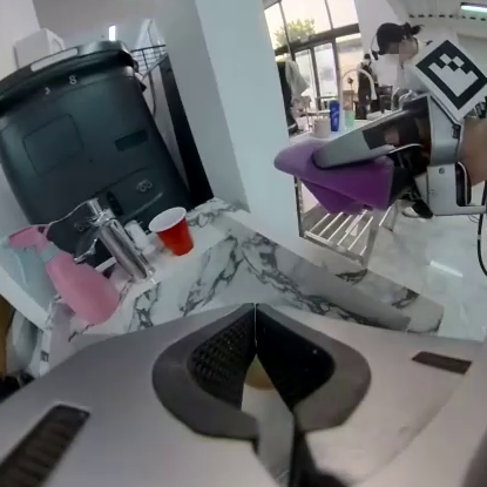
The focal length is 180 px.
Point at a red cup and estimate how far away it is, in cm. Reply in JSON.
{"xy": [170, 225], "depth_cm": 29.1}
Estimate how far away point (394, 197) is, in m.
0.153
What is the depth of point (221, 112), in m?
0.374
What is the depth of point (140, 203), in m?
0.540
